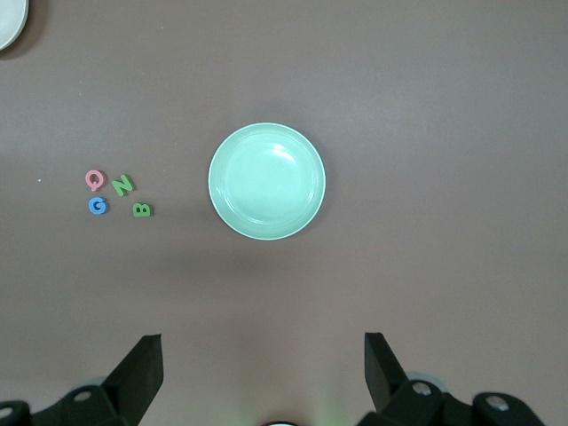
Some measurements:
Operator: the camera and the point at column 210, row 44 more than 300mm apart? (Y/N)
Robot: Y.
Operator: How far is the point at column 32, row 274 from where the picture was taken? Answer in millimetres.
Robot: 658mm.
Operator: What's the camera depth reading for the point at column 278, row 269? Answer in millimetres.
Robot: 631mm.
Operator: what is distance between the point at column 133, row 127 and the point at column 32, row 274
Answer in millimetres.
Robot: 354mm.
Operator: Roughly how far is the point at column 264, row 329 from the point at column 210, row 44 in the actual scene? Answer in millimetres.
Robot: 518mm.
Operator: is the point at column 133, row 127 closer than 1000mm to the camera
(Y/N)
Robot: Y.
